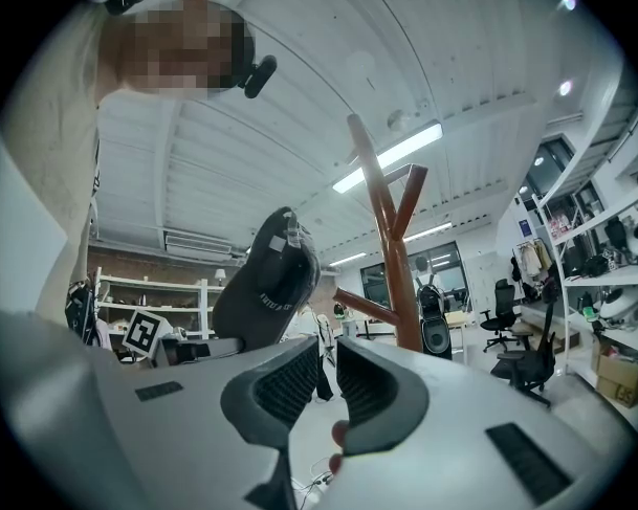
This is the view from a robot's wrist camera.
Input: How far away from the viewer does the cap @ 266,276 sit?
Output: Maybe 0.29 meters.
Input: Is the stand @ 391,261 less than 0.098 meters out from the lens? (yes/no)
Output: No.
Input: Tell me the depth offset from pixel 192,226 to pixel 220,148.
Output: My estimate is -1.21 meters.
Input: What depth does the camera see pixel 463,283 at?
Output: Somewhere near 3.57 meters.
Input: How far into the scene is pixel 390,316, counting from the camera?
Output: 0.17 meters, roughly.
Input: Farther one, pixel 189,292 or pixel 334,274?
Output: That would be pixel 334,274.
